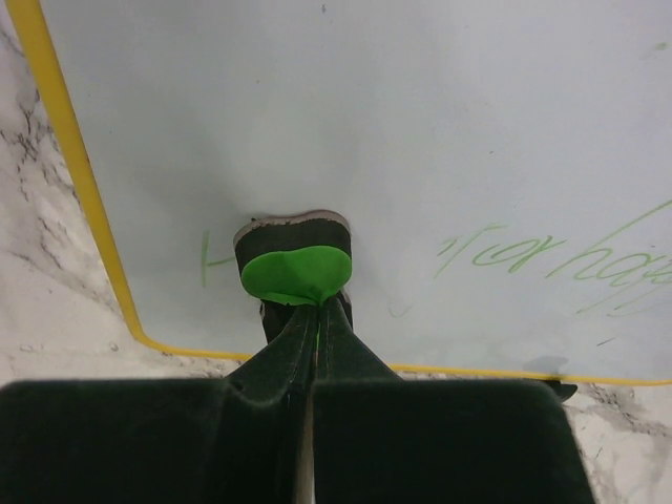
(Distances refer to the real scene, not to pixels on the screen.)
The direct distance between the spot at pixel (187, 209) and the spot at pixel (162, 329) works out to 0.089 m.
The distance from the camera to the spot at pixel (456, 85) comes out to 0.098 m.
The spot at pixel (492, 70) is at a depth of 0.095 m.
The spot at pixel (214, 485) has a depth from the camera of 0.038 m.
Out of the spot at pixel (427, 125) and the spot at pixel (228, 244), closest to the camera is the spot at pixel (427, 125).
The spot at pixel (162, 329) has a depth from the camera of 0.194 m.
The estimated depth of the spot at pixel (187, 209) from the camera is 0.129 m.
